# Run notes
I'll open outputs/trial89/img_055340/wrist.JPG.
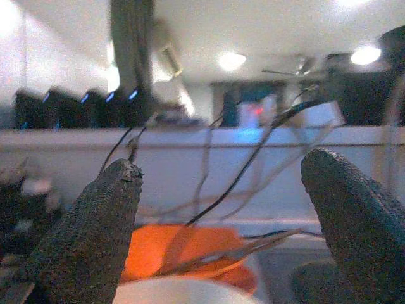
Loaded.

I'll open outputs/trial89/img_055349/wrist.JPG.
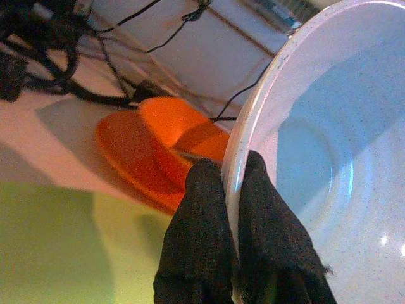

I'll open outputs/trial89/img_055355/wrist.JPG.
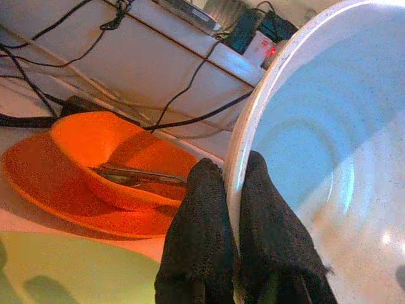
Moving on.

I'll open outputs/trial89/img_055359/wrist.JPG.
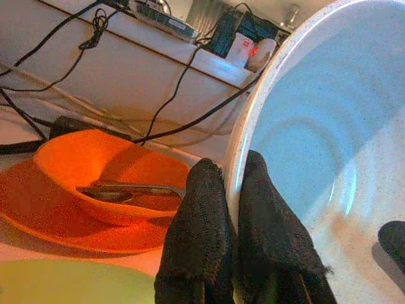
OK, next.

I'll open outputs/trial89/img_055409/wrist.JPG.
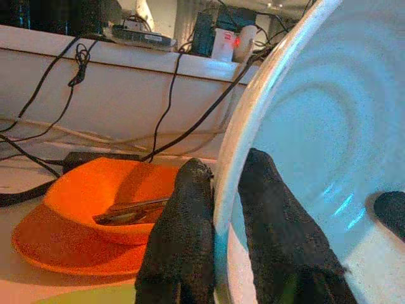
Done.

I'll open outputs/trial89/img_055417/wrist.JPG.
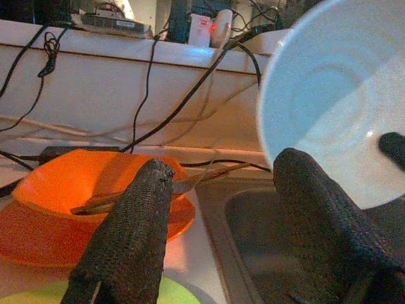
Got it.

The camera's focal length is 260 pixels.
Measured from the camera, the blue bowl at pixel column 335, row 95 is one hundred ninety-nine millimetres away.
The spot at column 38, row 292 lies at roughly two hundred four millimetres from the camera.
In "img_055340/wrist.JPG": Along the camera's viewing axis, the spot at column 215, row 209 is five hundred forty millimetres out.
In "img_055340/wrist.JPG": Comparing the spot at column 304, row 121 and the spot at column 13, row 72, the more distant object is the spot at column 13, row 72.
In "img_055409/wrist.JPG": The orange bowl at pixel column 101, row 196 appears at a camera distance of three hundred forty-eight millimetres.
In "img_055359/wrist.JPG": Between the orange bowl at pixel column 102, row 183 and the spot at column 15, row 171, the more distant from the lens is the orange bowl at pixel column 102, row 183.
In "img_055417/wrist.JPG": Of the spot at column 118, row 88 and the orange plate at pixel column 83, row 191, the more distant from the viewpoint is the spot at column 118, row 88.
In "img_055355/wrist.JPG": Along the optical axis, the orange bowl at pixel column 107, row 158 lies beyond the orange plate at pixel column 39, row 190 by one hundred nine millimetres.
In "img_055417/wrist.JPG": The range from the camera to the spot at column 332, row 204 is sixty-seven millimetres.
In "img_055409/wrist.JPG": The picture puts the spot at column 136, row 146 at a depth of four hundred ninety-one millimetres.
